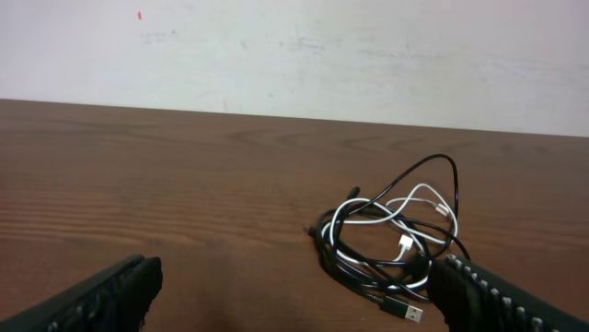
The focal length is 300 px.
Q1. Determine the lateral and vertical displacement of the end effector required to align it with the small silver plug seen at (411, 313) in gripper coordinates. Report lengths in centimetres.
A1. The sideways and vertical offset from the gripper's axis to the small silver plug seen at (411, 313) is 10.2 cm to the right and 15.8 cm down.

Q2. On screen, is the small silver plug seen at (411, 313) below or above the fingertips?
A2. The small silver plug seen at (411, 313) appears below the fingertips in the picture.

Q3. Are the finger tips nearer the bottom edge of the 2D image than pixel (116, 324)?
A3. No.

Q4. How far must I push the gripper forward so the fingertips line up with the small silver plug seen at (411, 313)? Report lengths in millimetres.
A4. 107 mm forward.

